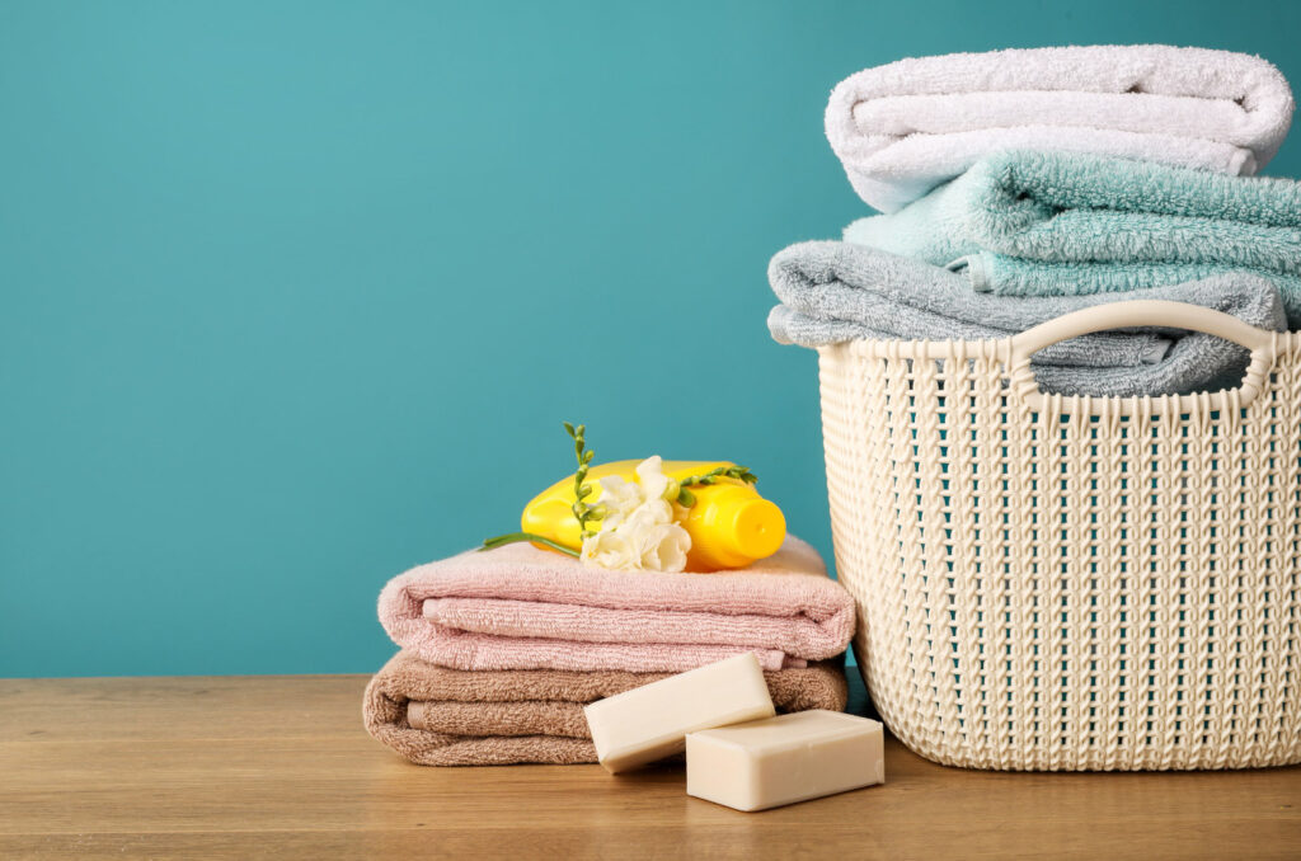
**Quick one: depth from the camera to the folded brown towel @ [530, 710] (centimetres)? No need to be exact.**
The folded brown towel @ [530, 710] is at a depth of 94 cm.

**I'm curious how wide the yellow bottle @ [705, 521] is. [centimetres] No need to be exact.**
The width across the yellow bottle @ [705, 521] works out to 6 cm.

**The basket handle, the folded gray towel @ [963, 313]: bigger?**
Physically, out of the folded gray towel @ [963, 313] and the basket handle, the larger is the folded gray towel.

